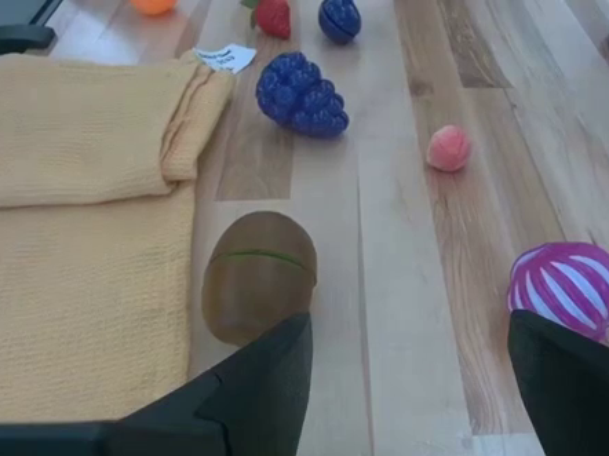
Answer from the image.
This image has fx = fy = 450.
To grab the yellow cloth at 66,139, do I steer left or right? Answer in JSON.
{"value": "left"}
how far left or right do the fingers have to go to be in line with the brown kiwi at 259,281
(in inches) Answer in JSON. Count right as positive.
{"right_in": -2.3}
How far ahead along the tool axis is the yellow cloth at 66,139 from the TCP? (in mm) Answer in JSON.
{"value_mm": 189}
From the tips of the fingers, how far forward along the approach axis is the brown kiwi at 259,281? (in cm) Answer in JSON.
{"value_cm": 8.0}
